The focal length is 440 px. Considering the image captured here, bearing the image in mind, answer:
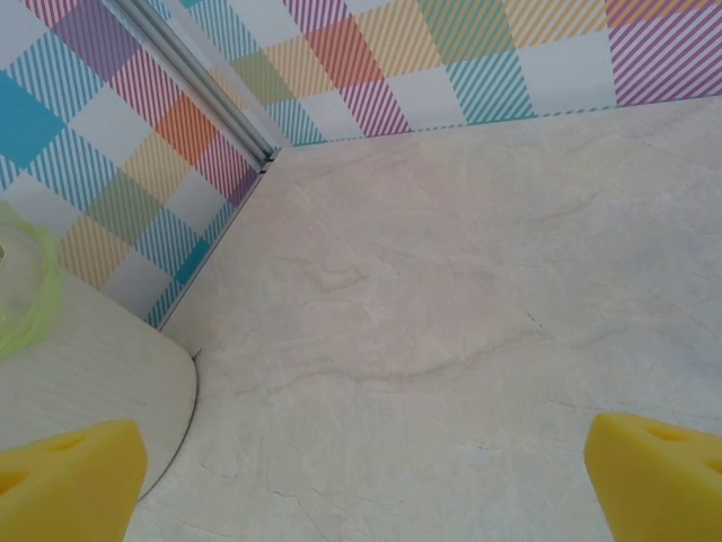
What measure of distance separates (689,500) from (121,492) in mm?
98

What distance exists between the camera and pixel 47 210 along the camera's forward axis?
2.008 feet

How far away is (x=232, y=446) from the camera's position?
18.08 inches

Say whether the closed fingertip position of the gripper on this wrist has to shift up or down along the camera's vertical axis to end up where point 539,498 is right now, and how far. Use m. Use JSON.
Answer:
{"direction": "down", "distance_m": 0.118}

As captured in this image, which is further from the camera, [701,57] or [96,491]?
[701,57]

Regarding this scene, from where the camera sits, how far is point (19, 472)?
70mm

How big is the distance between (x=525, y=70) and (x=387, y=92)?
0.18 metres

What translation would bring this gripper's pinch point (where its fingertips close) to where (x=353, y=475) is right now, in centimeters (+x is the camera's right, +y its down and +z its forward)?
(-0.3, 13.7, 28.1)

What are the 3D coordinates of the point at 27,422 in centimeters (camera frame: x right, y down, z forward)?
(-28.3, 13.0, 37.8)

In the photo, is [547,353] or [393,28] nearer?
[547,353]

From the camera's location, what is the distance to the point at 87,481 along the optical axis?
7.6 centimetres

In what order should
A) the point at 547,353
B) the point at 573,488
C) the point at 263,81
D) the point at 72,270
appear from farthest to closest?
1. the point at 263,81
2. the point at 72,270
3. the point at 547,353
4. the point at 573,488

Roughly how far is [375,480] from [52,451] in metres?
0.33

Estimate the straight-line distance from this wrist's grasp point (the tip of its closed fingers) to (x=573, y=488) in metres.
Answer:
0.27

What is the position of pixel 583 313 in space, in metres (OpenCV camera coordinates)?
(0.183, 0.033, 0.353)

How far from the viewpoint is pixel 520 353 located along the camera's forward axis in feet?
1.18

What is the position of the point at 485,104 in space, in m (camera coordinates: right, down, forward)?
(0.161, -0.207, 0.545)

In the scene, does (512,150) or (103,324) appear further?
(512,150)

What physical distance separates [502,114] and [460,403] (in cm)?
36.6

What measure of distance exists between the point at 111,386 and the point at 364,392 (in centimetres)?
25.3

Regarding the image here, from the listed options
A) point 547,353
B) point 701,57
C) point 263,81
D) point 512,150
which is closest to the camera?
point 547,353

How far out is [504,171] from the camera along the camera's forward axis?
0.49 metres

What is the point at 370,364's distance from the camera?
0.43 meters

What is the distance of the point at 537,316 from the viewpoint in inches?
14.61

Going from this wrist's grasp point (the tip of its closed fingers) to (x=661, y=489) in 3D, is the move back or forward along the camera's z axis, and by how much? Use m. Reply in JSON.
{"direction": "back", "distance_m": 0.021}

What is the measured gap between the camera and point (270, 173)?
768 millimetres

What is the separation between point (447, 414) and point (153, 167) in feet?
2.00
